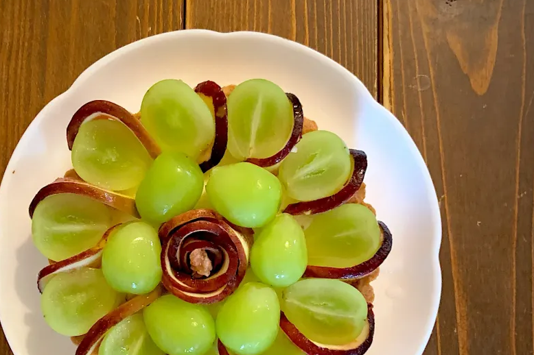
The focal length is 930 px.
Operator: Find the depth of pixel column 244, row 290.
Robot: about 30.3 centimetres
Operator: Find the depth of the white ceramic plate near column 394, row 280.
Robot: about 35.4 centimetres
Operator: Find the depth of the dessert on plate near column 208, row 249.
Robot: about 30.6 centimetres
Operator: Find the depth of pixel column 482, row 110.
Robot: about 37.9 centimetres
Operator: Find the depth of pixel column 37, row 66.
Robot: about 37.8 centimetres
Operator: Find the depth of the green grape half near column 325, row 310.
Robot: about 31.1 centimetres
